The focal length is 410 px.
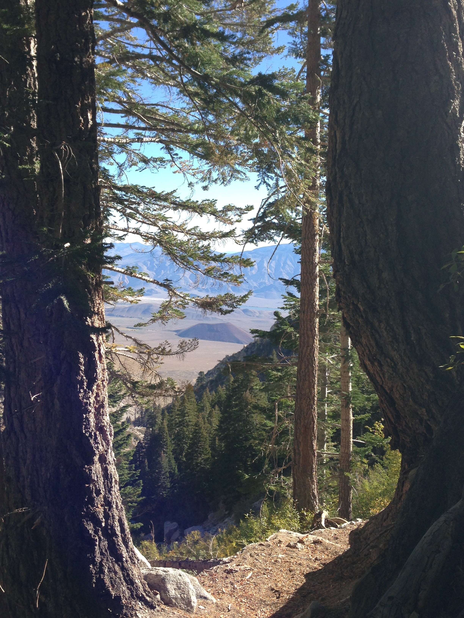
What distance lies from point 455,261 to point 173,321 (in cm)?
625

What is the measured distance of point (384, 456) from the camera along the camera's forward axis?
1020 cm

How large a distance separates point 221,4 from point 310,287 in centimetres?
502

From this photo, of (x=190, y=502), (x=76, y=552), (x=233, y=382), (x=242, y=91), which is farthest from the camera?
(x=190, y=502)

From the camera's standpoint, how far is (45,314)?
309 cm

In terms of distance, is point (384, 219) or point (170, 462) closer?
point (384, 219)

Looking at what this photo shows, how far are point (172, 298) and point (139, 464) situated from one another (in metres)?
37.0

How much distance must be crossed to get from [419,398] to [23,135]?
335cm

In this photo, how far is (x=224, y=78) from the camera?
3.85 metres

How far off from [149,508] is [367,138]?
38.2 m

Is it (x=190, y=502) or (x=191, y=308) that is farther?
(x=190, y=502)

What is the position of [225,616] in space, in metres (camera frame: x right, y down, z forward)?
(-0.06, 2.60, 3.44)

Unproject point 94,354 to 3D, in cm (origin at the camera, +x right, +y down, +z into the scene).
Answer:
(-110, 36, 324)

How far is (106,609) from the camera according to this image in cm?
298

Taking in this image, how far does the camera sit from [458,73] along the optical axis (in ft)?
6.98

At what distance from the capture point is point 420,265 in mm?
2072

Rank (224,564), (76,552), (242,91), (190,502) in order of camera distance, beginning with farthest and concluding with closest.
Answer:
(190,502) > (224,564) > (242,91) > (76,552)

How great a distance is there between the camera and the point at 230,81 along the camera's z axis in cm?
387

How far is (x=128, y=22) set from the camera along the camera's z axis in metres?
4.48

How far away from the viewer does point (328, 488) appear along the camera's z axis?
41.6 feet

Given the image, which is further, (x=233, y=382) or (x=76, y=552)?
(x=233, y=382)

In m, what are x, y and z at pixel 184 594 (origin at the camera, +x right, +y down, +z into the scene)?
(-0.42, 2.50, 3.55)

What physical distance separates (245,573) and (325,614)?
79.9 inches
